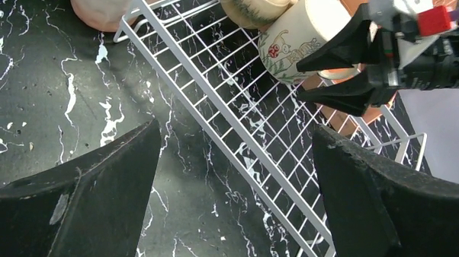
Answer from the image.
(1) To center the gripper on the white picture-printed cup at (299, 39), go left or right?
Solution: Right
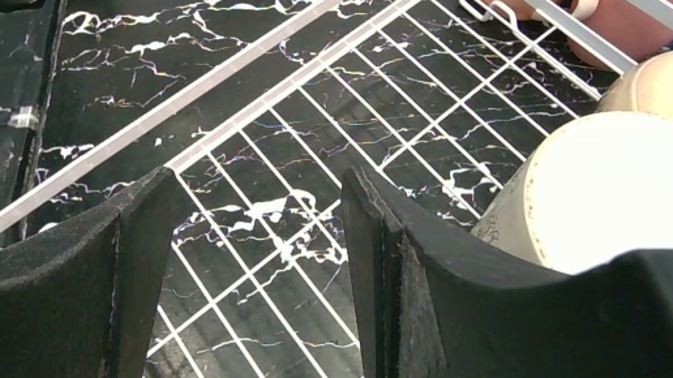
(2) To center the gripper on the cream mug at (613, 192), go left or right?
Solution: Right
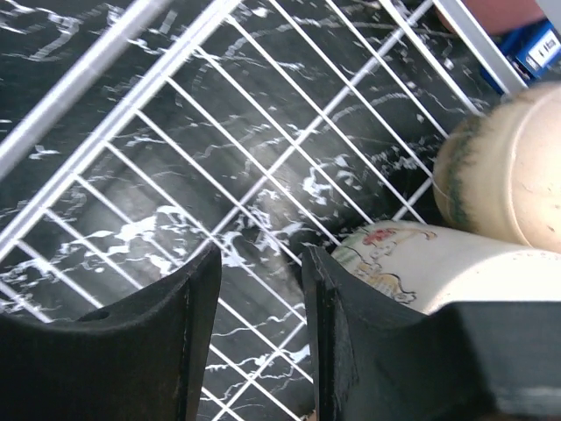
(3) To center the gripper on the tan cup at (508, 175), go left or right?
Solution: Right
